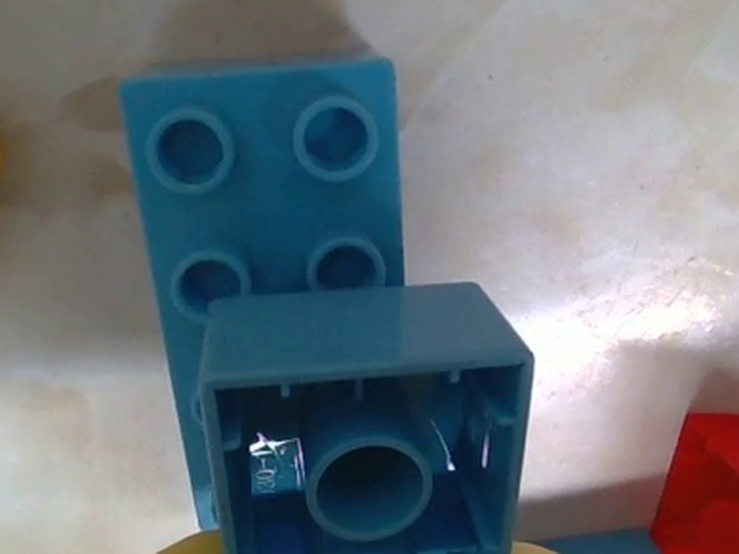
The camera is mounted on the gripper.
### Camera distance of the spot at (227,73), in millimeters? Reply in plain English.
Depth: 83 mm.

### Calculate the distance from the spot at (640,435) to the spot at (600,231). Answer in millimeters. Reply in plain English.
roughly 40 mm

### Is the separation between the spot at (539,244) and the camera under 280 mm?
Yes.

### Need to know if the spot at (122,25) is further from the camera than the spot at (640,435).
No.

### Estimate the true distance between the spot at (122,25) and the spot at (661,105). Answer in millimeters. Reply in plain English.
Close to 77 mm.

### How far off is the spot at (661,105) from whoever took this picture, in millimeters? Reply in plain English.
I'd estimate 111 mm.

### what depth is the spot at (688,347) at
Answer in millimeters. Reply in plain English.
It's about 127 mm away.

